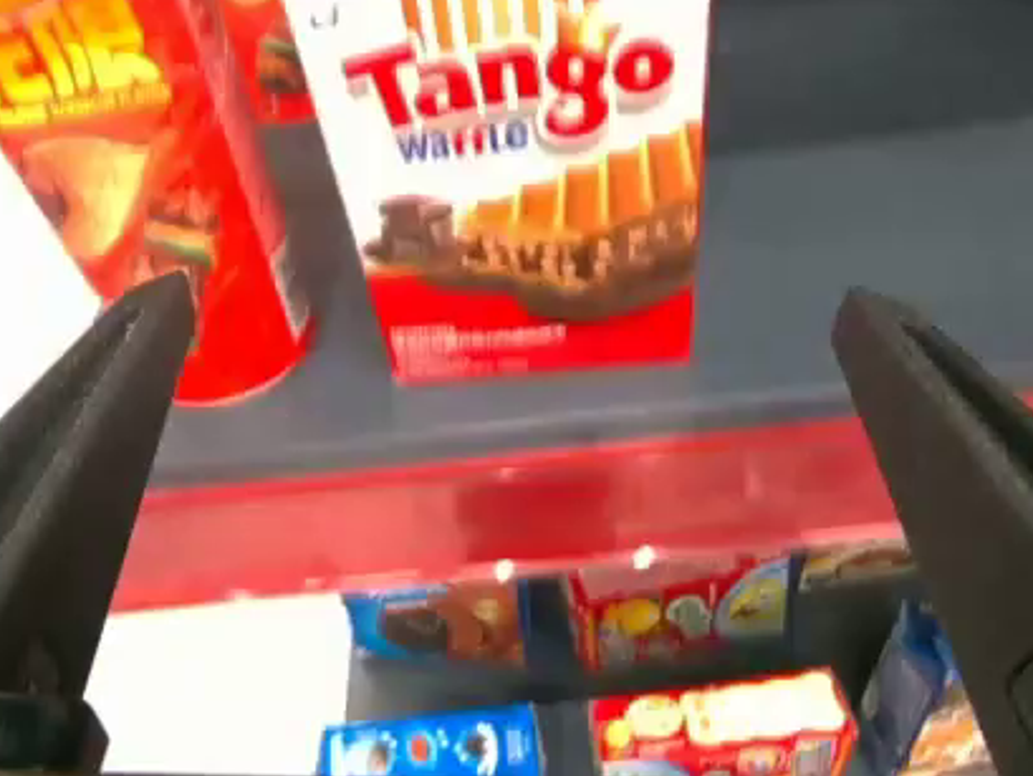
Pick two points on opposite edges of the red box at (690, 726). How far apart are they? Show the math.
Actual size ≈ 14.6 cm
Edge pixels: (592, 726), (854, 726)
Apparent size = 854 − 592 = 262 px
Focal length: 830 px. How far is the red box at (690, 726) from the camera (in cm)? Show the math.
Depth = focal length × actual size ÷ apparent size = 830 × 14.6 ÷ 262 = 46.3 cm
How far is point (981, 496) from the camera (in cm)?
9.0
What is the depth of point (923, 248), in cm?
28.1
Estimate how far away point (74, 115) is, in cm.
21.2
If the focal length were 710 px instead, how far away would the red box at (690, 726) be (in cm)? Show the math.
Depth = focal length × actual size ÷ apparent size = 710 × 14.6 ÷ 262 = 39.6 cm
